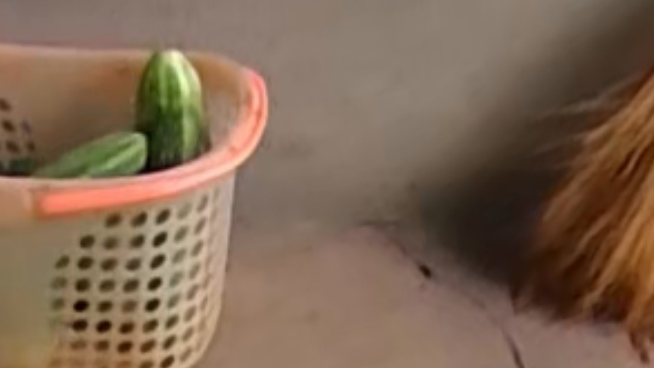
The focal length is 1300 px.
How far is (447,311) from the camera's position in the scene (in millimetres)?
1331

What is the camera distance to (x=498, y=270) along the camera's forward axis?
1.376 meters

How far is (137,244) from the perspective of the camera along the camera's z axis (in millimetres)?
1105

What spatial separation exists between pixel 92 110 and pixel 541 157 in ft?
1.505

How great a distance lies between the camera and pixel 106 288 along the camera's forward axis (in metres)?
1.128

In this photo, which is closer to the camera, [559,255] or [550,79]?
[559,255]

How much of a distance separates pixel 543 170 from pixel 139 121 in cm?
41.3

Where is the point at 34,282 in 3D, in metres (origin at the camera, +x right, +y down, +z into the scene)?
(-0.255, 0.086, 1.127)

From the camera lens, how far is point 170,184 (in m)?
1.074

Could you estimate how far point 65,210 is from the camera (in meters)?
1.068

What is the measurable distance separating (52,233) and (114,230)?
0.053 metres

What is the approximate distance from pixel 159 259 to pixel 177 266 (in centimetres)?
2.1

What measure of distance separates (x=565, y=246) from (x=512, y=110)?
38.0 cm

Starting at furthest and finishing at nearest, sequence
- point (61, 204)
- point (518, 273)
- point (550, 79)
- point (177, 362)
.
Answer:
point (550, 79)
point (518, 273)
point (177, 362)
point (61, 204)

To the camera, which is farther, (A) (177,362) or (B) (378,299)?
(B) (378,299)

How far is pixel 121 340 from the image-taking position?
1.170 metres

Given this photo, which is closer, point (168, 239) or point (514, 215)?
point (168, 239)

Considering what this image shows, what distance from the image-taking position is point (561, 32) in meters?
1.561

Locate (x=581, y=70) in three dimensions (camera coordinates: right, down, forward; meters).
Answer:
(0.309, -0.139, 1.604)

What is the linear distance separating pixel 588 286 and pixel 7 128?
621 mm

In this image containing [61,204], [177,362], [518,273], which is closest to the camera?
[61,204]

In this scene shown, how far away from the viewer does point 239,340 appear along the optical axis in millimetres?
1243

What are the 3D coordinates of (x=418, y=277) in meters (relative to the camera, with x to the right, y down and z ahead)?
(0.096, 0.099, 1.391)
